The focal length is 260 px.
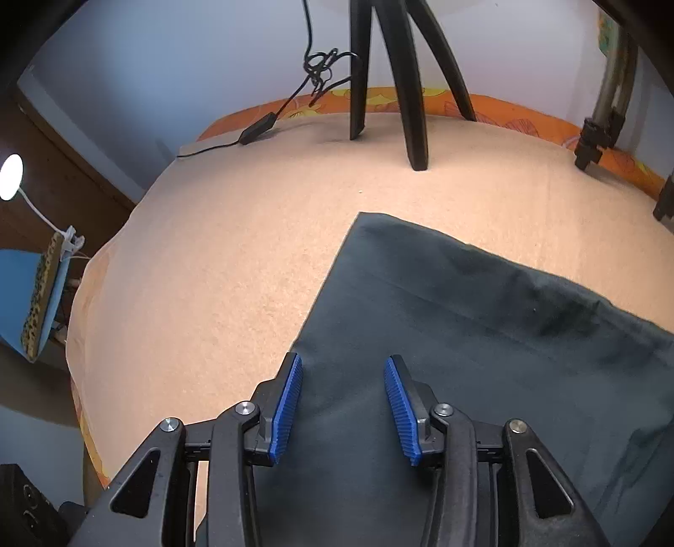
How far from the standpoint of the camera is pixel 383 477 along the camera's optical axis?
10.3 cm

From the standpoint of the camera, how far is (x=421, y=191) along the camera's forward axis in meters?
0.19

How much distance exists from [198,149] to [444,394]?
1.566 ft

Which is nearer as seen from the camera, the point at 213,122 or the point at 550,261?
the point at 550,261

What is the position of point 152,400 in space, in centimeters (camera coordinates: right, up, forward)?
(-17.8, -10.8, 18.7)

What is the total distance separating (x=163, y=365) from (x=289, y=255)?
0.16 metres

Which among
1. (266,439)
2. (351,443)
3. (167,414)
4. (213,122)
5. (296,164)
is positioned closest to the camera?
(266,439)

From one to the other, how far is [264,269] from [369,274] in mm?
88

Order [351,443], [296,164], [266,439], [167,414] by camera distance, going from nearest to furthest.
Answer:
[266,439] → [351,443] → [167,414] → [296,164]

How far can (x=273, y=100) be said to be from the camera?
32.5 centimetres

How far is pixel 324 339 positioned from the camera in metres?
0.15

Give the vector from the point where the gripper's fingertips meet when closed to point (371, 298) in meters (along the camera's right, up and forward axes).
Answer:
(0.020, 0.031, 0.023)

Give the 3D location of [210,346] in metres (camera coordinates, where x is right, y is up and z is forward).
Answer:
(-0.102, -0.046, 0.190)

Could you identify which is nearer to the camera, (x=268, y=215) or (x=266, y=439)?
(x=266, y=439)

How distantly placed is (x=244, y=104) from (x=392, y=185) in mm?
342

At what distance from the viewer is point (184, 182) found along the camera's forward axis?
31.6 centimetres

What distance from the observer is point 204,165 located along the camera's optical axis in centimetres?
31.2

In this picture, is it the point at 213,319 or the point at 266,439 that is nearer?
the point at 266,439

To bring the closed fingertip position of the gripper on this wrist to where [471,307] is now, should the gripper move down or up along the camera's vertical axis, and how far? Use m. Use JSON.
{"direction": "up", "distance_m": 0.027}

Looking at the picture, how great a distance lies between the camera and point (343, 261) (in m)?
0.17

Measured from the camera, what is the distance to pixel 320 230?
19.9 centimetres

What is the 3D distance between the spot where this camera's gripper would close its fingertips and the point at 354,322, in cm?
2.8

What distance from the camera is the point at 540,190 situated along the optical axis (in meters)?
0.15

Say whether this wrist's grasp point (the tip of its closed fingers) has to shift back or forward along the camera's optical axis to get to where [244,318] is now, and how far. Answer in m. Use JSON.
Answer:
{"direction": "forward", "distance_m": 0.060}

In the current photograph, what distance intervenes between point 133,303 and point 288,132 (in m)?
0.29

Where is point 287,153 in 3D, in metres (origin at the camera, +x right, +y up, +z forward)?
(-0.054, 0.151, 0.255)

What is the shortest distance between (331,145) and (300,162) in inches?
1.45
